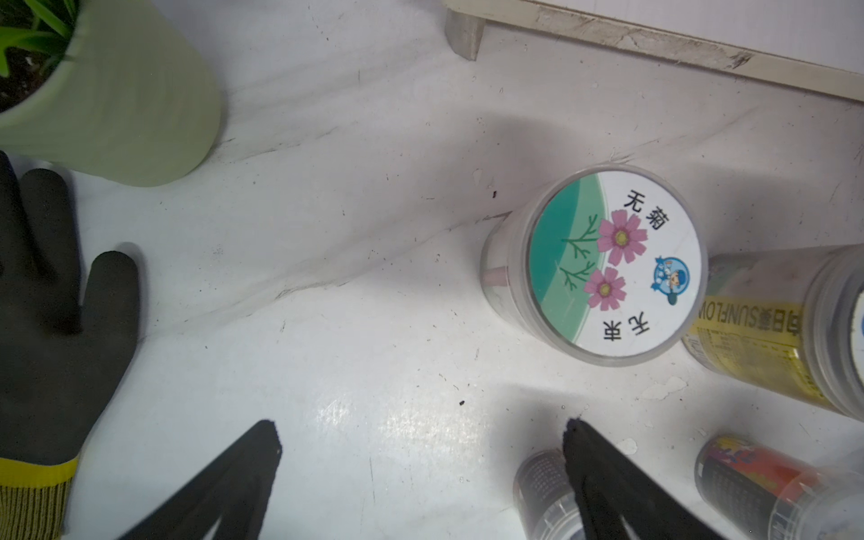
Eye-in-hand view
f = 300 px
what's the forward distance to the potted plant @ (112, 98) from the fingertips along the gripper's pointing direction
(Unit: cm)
About 9.3 centimeters along the axis.

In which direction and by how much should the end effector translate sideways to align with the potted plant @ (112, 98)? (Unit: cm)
Something like 14.2 centimeters to the left.

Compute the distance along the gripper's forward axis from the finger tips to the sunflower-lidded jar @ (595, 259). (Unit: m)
0.055 meters forward.

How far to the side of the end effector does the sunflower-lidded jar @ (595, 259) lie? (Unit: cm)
From here, 7.3 centimeters to the right.

